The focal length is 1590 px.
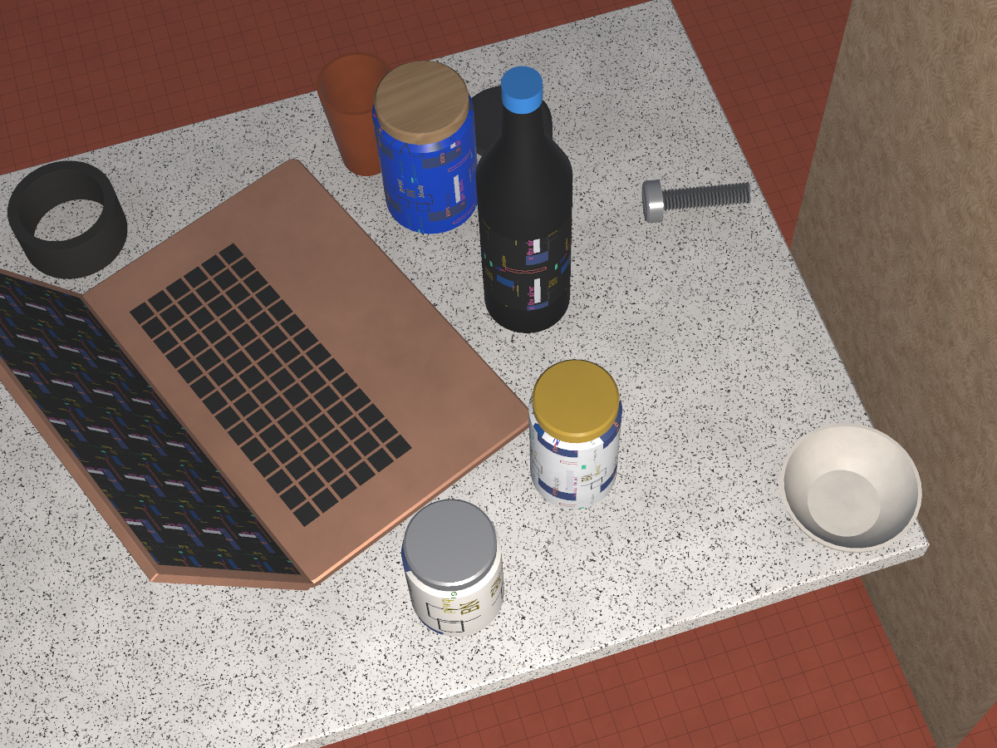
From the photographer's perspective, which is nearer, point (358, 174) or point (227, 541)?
point (227, 541)

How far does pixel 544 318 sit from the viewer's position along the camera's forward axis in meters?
1.37

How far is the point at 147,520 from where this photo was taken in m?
1.13

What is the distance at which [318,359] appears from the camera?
4.492ft

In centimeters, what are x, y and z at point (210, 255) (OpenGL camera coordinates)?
(-25.7, 10.6, -142.3)

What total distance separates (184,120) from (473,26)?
0.51 meters

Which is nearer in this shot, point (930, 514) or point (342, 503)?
point (342, 503)

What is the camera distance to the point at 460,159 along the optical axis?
1.35 metres

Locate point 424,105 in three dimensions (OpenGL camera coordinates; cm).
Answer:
(-6.1, 22.2, -132.1)

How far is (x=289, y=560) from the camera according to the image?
1275 millimetres

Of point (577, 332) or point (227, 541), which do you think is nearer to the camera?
point (227, 541)

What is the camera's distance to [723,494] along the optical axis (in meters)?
1.31

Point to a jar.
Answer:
(426,146)

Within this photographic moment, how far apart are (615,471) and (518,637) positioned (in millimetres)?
155

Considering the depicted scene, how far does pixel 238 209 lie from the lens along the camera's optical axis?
56.88 inches

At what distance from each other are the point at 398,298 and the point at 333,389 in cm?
10.3

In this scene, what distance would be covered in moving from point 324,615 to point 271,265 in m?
0.33

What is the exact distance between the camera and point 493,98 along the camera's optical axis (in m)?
1.47
